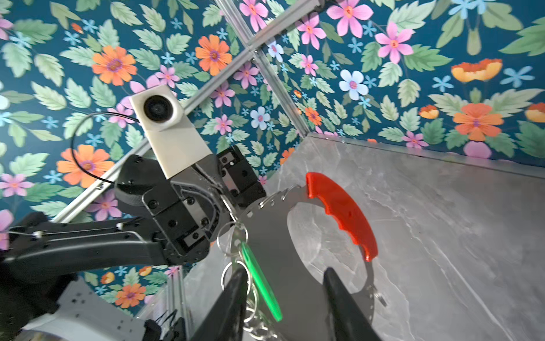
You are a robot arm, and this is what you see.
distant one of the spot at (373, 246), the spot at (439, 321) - the spot at (439, 321)
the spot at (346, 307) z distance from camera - 6.9 cm
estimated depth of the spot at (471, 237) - 31.1 cm
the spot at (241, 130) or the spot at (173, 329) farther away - the spot at (241, 130)
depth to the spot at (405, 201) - 41.4 cm
